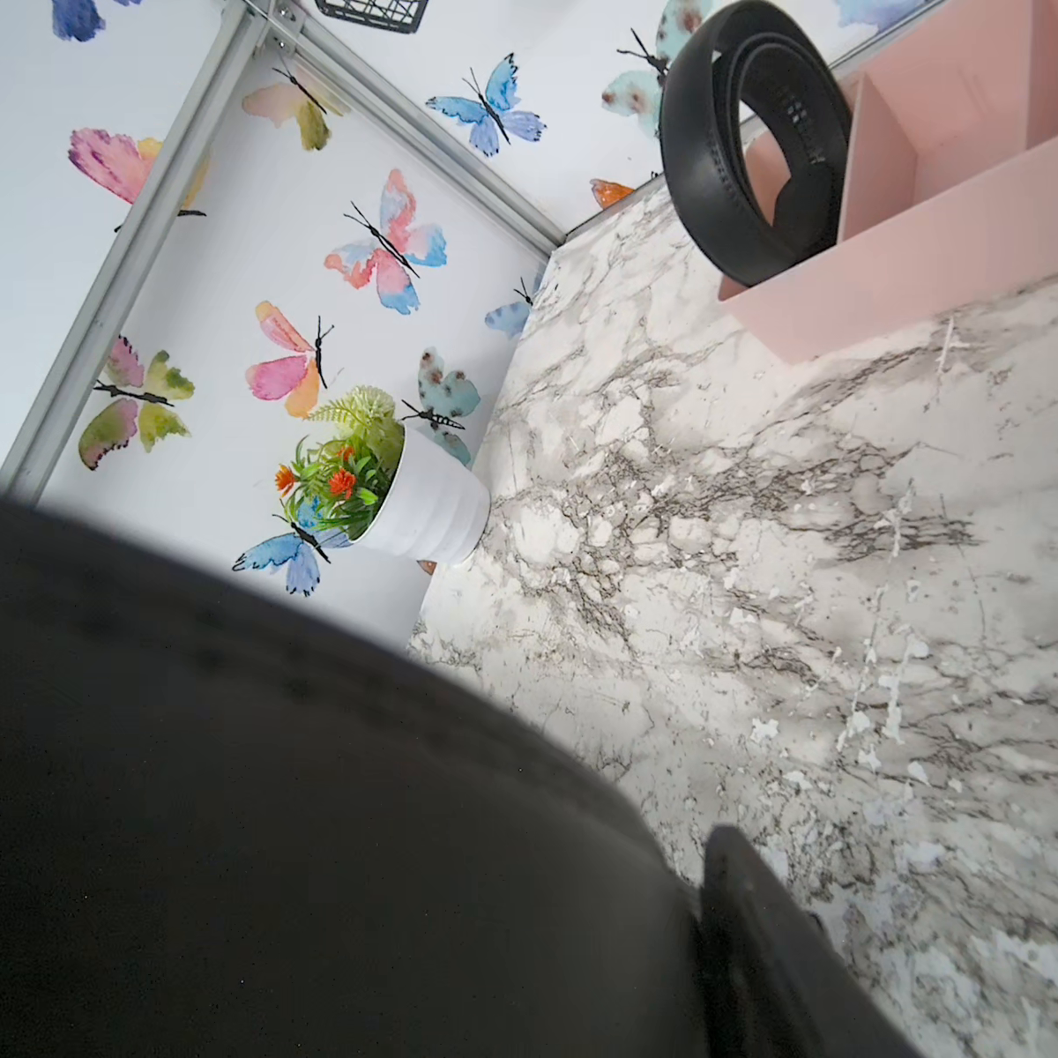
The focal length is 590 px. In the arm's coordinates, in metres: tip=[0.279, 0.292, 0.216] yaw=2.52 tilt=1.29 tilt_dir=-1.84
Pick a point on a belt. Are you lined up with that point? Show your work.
Belt: pixel (748, 60)
Going straight down, the gripper lands at: (1021, 951)
Offset right in the picture: about 0.069 m (as if seen from straight overhead; perspective puts the point's pixel left of the landing spot)
Offset up in the picture: about 0.319 m
Picture right, in the arm's axes = (cos(yaw), sin(yaw)) = (cos(2.52), sin(2.52)) = (-0.813, 0.582)
Picture up, in the arm's axes = (-sin(yaw), cos(yaw)) = (-0.582, -0.813)
Move = offset right * picture right + offset up * picture up = 0.069 * (-0.813, 0.582) + 0.319 * (-0.582, -0.813) = (-0.242, -0.219) m
Goal = tip + move = (0.279, 0.292) + (-0.242, -0.219) = (0.037, 0.073) m
Distance to move = sqrt((-0.242)^2 + (-0.219)^2) = 0.326 m
Lined up (within 0.02 m)? 0.326 >= 0.02, so no
